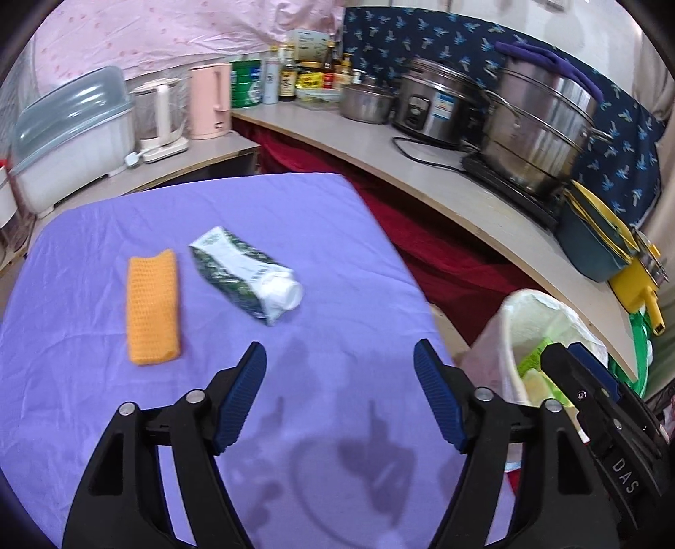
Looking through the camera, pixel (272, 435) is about 178 millimetres away.
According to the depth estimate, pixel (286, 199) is 401 millimetres from the camera.
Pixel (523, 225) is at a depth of 446 millimetres.
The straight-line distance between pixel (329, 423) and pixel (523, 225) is 528 millimetres.
